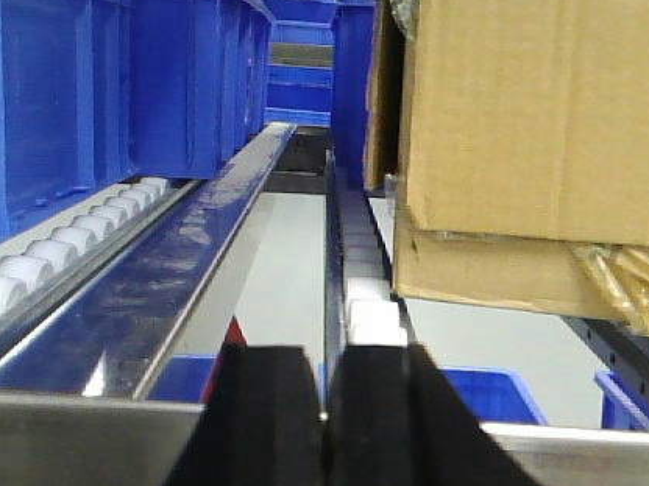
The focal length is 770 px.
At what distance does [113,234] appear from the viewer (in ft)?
1.748

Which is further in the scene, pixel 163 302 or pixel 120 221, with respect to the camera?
pixel 120 221

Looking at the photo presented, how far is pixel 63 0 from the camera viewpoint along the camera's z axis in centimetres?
45.6

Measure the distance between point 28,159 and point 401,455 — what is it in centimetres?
37.5

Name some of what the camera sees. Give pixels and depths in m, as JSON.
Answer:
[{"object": "cardboard box", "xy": [604, 77], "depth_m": 0.328}]

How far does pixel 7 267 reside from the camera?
1.329 feet

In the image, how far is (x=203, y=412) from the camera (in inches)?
3.89

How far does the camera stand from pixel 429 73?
33.7 cm

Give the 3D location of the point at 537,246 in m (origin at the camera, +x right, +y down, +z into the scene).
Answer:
(0.097, 0.002, 0.356)

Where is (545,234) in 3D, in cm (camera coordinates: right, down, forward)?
(9.8, -0.4, 34.5)

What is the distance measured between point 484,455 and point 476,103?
0.880 feet

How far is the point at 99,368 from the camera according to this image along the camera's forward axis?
273 millimetres

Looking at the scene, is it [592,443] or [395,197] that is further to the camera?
[395,197]

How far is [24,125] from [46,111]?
3.4 cm

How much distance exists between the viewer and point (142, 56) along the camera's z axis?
0.619 metres

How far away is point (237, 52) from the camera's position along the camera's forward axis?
2.314 ft

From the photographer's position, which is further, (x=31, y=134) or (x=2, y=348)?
(x=31, y=134)

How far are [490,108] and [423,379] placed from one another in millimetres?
252
